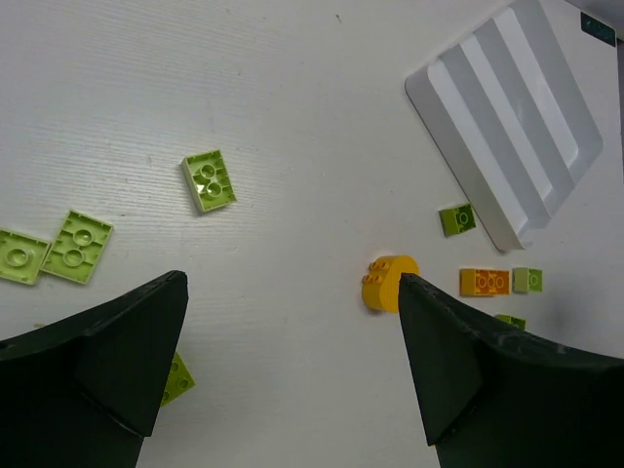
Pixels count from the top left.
Pushing the lime green brick located at (458, 219) away from the lime green lego located at (74, 253): right or left, camera view?
Right.
If the photo were rotated 360 degrees, which side would the lime green lego located at (74, 253) end up on, right or left?
Left.
If the camera focused exactly on the lime green brick located at (458, 219), would the lime green lego located at (74, 253) be blurred because it lies behind the focus or in front of the focus?
In front of the focus.
